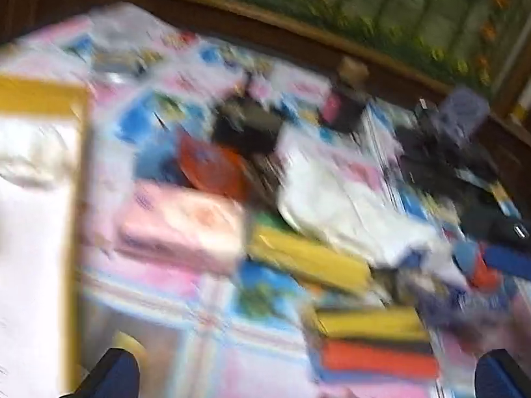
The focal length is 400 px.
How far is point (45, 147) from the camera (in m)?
0.22
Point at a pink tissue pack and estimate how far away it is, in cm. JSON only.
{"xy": [166, 223], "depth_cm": 22.6}
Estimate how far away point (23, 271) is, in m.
0.18
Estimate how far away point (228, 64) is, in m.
0.58
